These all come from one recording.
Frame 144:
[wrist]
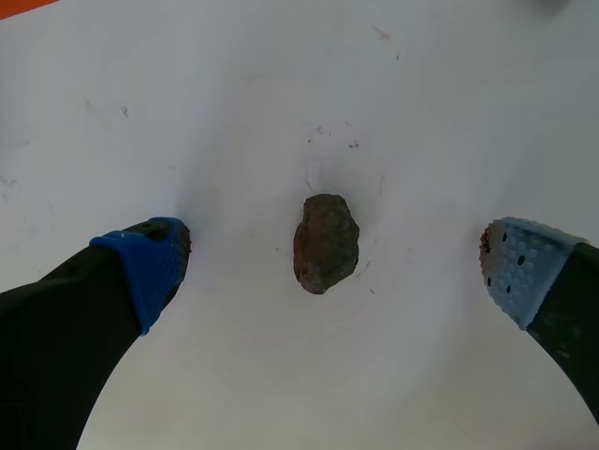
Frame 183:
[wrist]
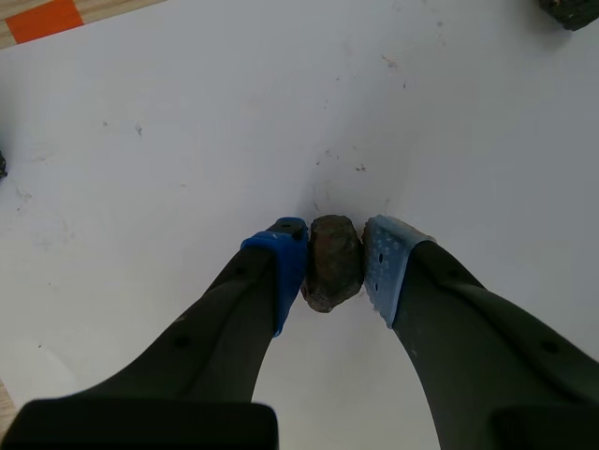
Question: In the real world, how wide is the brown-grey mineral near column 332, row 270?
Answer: around 0.8 inches

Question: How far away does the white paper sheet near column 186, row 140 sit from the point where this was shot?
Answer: around 4.4 inches

